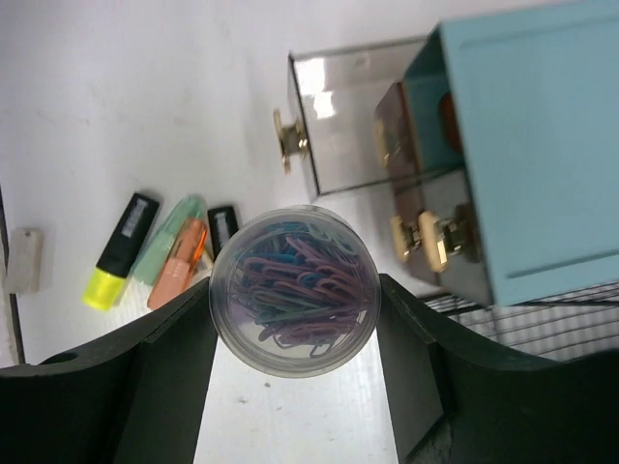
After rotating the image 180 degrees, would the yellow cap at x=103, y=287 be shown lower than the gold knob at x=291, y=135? No.
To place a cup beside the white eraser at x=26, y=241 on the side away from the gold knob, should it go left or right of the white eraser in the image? Left.
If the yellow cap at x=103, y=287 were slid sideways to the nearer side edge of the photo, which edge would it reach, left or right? Left.
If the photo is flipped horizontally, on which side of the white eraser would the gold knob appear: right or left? Left.
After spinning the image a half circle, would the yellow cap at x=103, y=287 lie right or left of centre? Right.
